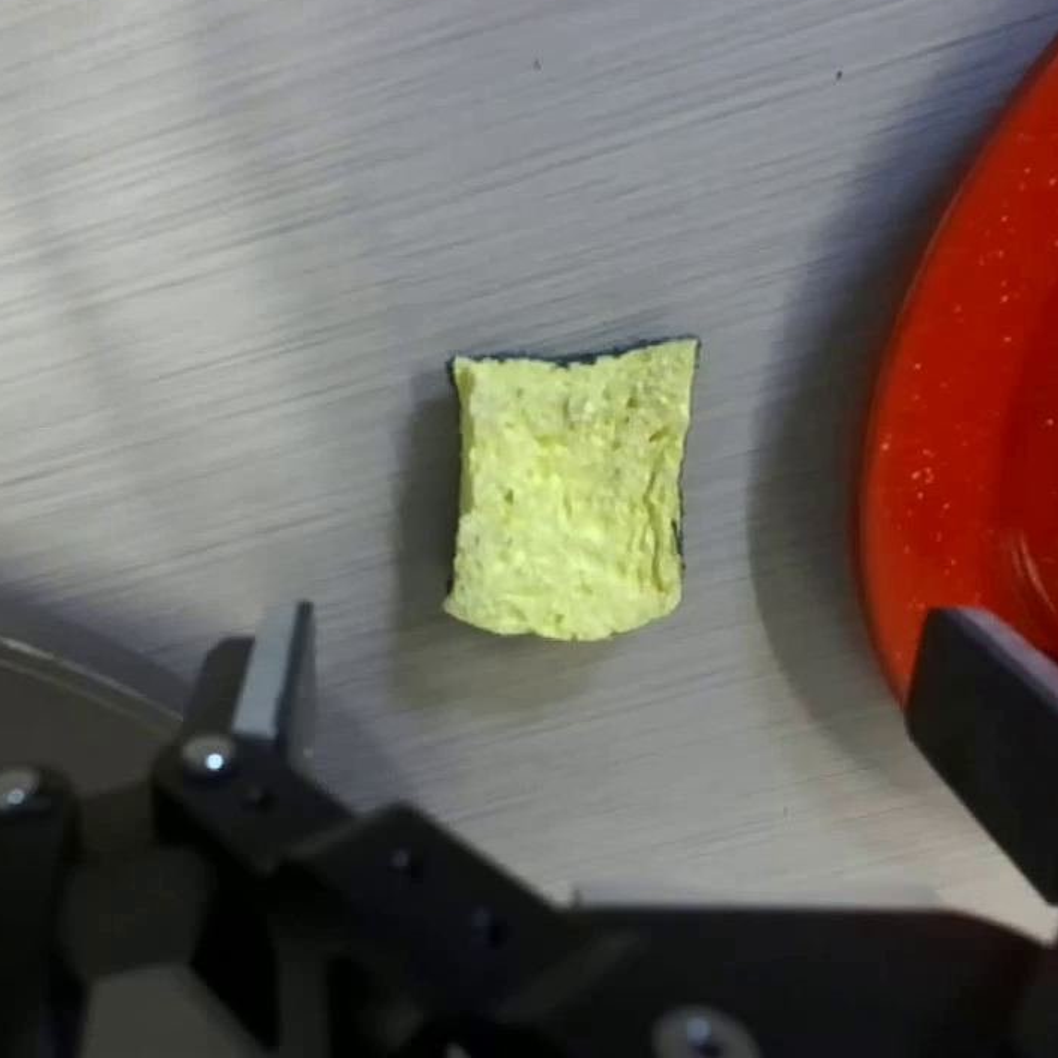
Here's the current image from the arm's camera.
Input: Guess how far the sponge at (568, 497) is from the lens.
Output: approximately 241 mm
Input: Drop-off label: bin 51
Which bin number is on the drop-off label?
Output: The drop-off label says bin 51.
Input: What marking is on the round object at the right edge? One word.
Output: Speckles
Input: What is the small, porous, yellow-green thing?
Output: A piece of sponge
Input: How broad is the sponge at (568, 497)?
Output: approximately 48 mm
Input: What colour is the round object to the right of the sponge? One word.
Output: Red
